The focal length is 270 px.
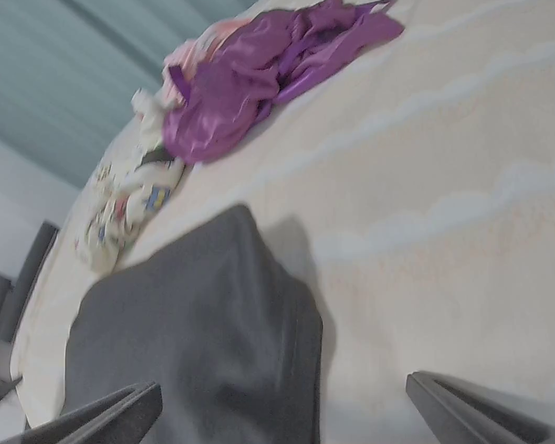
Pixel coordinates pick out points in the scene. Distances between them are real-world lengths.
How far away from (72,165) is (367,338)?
112.57 inches

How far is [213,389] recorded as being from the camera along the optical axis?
10.0cm

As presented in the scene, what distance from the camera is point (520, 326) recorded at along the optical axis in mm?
65

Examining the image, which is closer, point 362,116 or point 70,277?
point 362,116

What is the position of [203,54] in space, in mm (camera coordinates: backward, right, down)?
(-327, -96, -223)

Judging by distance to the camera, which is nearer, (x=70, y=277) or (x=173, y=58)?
(x=173, y=58)

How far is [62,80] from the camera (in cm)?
146.3

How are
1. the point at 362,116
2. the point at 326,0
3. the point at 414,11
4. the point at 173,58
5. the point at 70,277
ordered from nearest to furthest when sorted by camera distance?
the point at 362,116, the point at 414,11, the point at 326,0, the point at 173,58, the point at 70,277

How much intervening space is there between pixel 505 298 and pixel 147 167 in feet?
1.023

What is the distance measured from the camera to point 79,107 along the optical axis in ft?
5.442

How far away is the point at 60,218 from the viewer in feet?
7.329

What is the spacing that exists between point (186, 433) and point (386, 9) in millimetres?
362

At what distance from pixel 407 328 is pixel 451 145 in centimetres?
8.8

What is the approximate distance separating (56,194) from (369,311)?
3.098 metres

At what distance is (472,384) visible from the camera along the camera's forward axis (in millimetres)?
66

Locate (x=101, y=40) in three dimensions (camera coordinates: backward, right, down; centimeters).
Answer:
(-128.3, -102.4, -109.4)

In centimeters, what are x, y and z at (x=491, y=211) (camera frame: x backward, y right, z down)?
(-9.0, 8.4, -0.6)

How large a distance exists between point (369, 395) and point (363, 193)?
9.4 cm

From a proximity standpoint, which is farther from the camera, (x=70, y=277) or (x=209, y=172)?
(x=70, y=277)

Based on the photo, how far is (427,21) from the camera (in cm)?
17.6

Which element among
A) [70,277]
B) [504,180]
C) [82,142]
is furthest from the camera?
[82,142]

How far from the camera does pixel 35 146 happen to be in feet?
6.291

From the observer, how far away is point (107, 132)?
6.124ft
